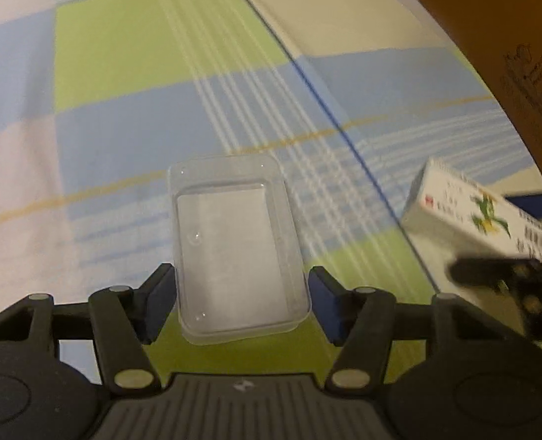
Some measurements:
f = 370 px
what is distance of pixel (451,258) to the camera
I need it in meters. Answer in JSON.
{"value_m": 0.208}
Check: pixel (269,166) nearer than 0.1 m to camera? Answer in JSON.
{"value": false}
Checking: how far is pixel (420,296) from my camera right now, in meters? Answer in JSON.
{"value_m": 0.195}
Range to pixel (460,229), in meters? Answer in JSON.
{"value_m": 0.186}
Say the depth of pixel (82,111). I need it in meters. Answer in JSON.
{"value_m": 0.214}
What's the straight distance from pixel (451,258) over to pixel (420,296), in meters? Answer in JSON.
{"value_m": 0.035}
Compute the depth of pixel (214,369) in camera coordinates. I need it in meters. Answer in JSON.
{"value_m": 0.163}
Calculate the distance from pixel (82,111) to pixel (214,369). I need it in meters. Answer in JSON.
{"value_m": 0.179}
